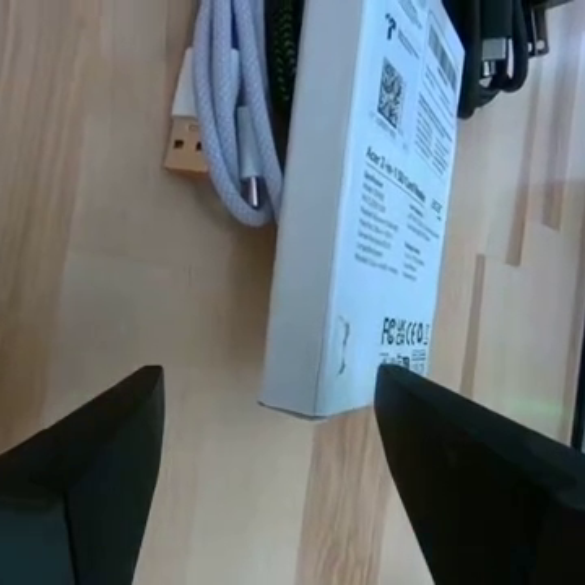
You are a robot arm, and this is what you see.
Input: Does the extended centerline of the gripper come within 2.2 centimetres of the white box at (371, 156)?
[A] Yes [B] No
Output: B
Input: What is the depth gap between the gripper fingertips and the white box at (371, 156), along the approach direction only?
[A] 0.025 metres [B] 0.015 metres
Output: A
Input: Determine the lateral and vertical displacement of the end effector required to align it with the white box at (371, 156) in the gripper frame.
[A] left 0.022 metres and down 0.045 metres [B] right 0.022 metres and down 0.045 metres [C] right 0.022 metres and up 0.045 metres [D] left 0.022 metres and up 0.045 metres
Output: C
